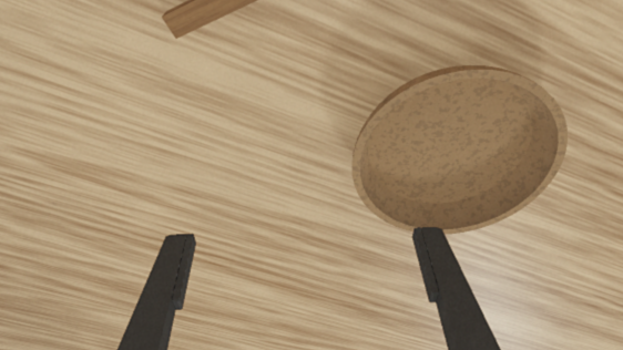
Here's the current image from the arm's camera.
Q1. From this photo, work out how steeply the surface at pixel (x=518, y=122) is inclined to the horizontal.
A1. About 0 deg.

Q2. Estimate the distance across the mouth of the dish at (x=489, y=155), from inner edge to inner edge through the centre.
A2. About 7.1 cm.

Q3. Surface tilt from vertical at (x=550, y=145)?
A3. About 15 deg.

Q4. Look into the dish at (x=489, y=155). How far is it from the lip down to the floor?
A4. About 1.1 cm.

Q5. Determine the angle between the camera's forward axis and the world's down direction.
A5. About 40 deg.

